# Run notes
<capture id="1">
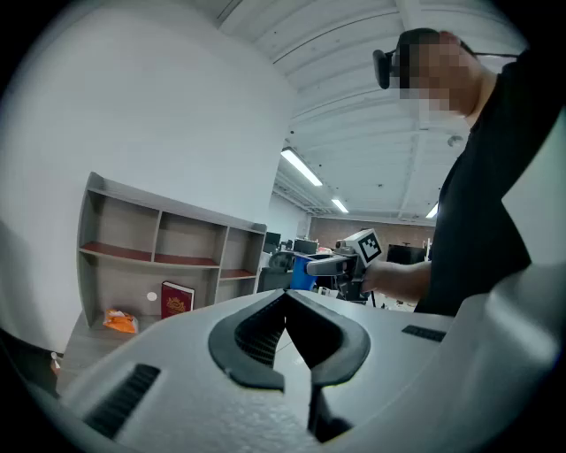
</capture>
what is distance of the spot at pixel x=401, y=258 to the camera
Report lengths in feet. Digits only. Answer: 11.0
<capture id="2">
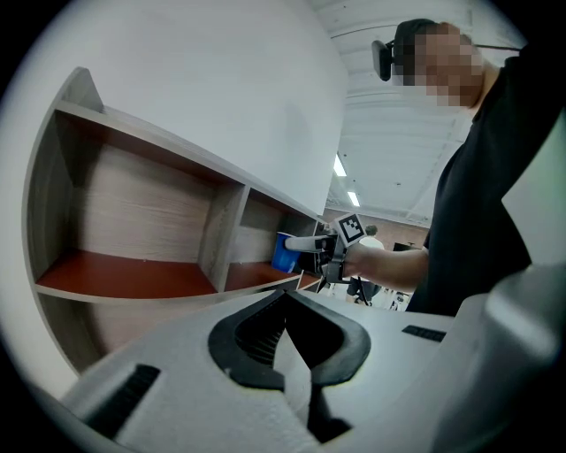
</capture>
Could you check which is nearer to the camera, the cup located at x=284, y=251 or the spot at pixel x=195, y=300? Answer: spot at pixel x=195, y=300
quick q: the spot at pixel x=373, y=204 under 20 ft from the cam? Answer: yes
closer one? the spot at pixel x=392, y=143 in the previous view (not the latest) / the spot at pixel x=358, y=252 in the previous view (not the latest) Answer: spot at pixel x=358, y=252 in the previous view (not the latest)
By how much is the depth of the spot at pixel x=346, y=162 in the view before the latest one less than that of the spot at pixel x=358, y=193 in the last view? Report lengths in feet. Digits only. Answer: 5.2
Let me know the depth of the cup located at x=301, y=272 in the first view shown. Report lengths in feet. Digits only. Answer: 0.9
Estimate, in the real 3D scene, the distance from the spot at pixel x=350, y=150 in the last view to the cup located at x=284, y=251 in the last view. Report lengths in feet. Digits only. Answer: 8.9
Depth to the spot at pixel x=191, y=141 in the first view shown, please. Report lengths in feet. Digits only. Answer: 1.8
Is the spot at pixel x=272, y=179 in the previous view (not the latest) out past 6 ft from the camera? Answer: no
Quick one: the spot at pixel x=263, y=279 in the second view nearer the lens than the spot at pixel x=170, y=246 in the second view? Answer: no
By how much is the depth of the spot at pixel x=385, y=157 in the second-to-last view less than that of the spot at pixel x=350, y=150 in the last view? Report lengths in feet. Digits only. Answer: 1.1
